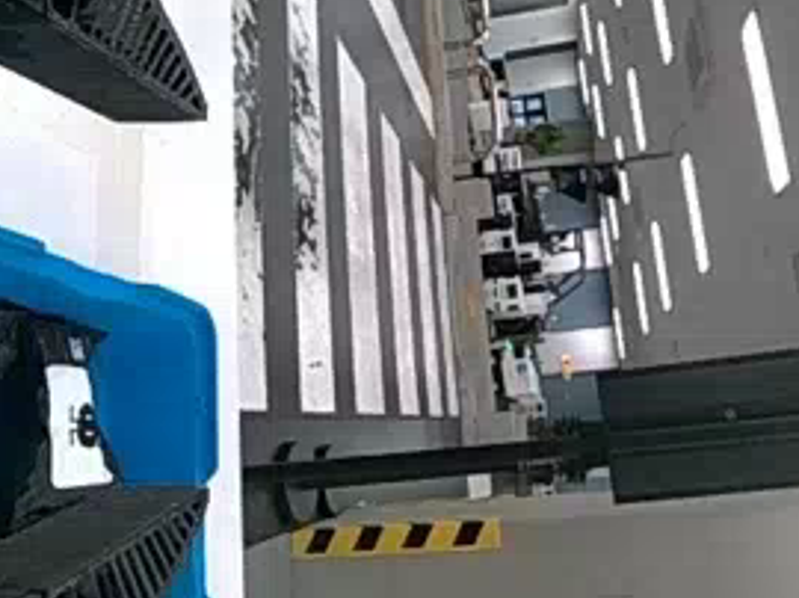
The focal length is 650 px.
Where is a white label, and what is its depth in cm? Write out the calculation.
Location: (78, 463)
Opposite edges: (77, 367), (81, 486)
Size in pixels = √((81 - 77)² + (486 - 367)²) = 119 px
Physical size ≈ 6.6 cm
Depth = focal length × physical size / size in pixels = 650 × 6.6 / 119 = 36.1 cm
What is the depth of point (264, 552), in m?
2.22
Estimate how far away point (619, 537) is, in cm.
222.8
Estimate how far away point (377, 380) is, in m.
3.86
